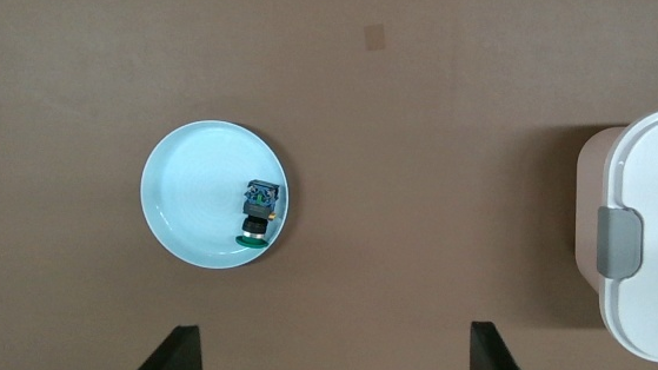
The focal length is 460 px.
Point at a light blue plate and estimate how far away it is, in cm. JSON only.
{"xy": [197, 174], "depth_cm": 57.4}
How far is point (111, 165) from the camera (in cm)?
58.1
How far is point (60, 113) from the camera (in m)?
0.577
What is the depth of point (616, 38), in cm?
53.3
